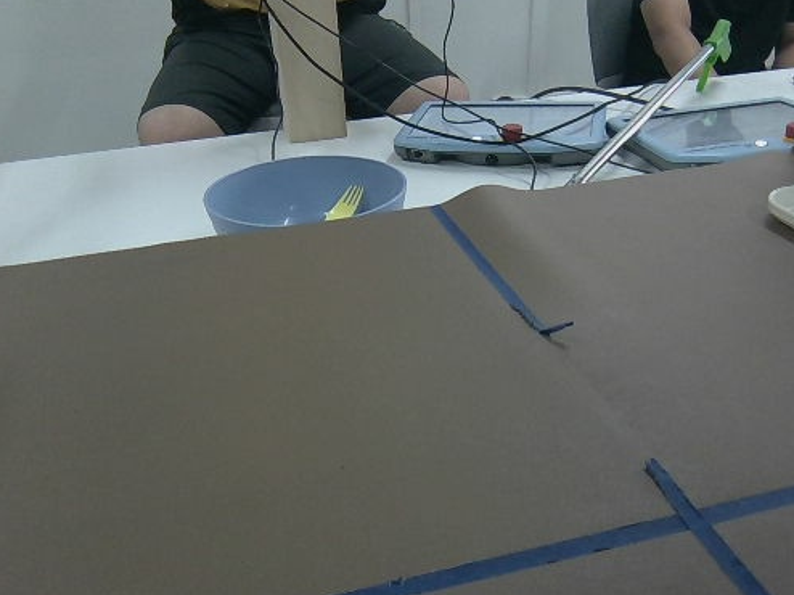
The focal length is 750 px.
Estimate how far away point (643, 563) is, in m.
0.313
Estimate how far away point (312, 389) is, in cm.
43.0
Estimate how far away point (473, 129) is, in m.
1.081
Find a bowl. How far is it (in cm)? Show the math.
Location: (286, 192)
Endpoints: (204, 204), (403, 176)
Size in pixels = √((403 - 204)² + (204 - 176)²) = 201 px
Actual size ≈ 19.8 cm
Depth = focal length × actual size / size in pixels = 750 × 19.8 / 201 = 73.9 cm
